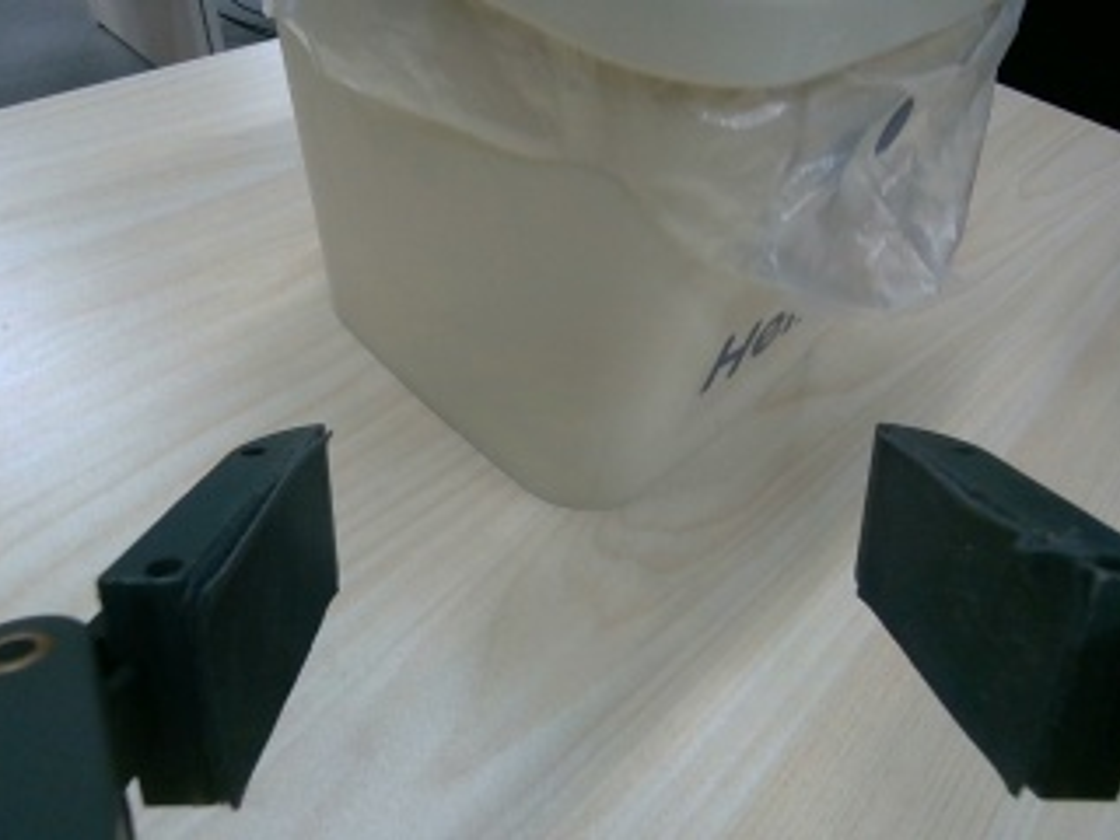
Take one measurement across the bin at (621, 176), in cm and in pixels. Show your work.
Physical size ≈ 18.2 cm
Edge pixels: (323, 253), (950, 253)
Size in pixels = 950 - 323 = 627 px
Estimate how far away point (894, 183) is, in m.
0.17
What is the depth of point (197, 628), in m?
0.07
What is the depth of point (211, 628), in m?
0.07
